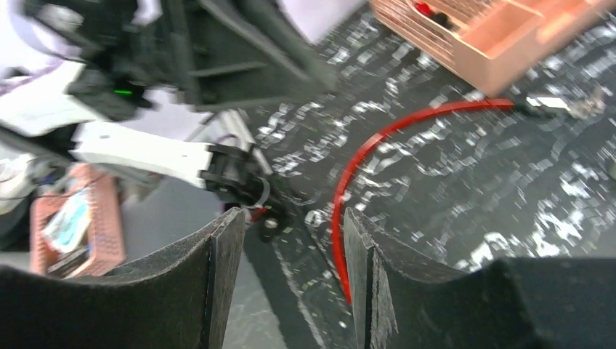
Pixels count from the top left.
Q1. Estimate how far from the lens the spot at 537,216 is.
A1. I'd say 39.3 centimeters.

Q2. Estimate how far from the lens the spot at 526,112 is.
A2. I'd say 45.1 centimeters.

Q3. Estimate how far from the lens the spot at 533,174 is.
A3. I'd say 41.3 centimeters.

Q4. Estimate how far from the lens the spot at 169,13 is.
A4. I'd say 19.5 centimeters.

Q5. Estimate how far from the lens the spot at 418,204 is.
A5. I'd say 47.0 centimeters.

